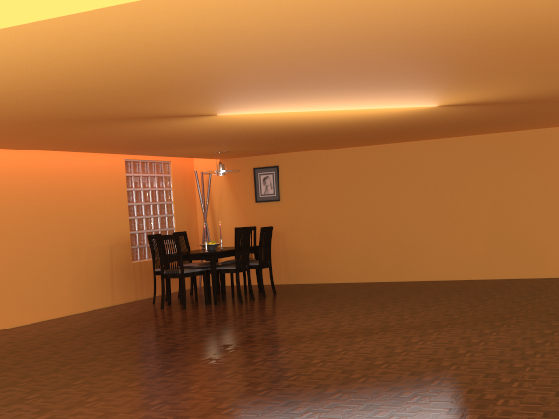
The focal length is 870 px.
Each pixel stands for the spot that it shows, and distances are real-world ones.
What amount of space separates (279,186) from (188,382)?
21.3ft

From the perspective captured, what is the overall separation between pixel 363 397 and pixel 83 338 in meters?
3.57

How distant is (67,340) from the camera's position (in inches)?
286

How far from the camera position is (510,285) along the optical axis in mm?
9574

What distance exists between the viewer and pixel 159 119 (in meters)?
6.47

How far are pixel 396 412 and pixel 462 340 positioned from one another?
6.89 feet

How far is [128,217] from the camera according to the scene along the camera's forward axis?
34.3ft

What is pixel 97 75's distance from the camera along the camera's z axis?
433cm

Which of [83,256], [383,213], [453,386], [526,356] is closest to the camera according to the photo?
[453,386]

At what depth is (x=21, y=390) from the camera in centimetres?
516

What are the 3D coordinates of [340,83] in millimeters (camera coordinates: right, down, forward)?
(357, -748, 5236)

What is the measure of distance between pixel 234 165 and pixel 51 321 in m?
3.80

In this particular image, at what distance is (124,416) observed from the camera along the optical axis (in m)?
4.33

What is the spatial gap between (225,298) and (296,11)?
23.3 feet

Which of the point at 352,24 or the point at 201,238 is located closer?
the point at 352,24

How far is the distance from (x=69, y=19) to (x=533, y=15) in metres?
1.87

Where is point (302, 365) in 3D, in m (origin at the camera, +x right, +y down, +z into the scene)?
(0.15, 0.98, 5.48)

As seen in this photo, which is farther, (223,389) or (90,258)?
(90,258)

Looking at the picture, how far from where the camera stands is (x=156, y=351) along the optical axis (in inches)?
252

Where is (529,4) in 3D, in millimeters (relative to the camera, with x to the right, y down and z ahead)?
(962, -788, 3446)

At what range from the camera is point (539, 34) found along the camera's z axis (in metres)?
4.13

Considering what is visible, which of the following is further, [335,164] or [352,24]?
[335,164]

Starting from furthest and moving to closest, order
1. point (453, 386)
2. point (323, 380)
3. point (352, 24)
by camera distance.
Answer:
1. point (323, 380)
2. point (453, 386)
3. point (352, 24)
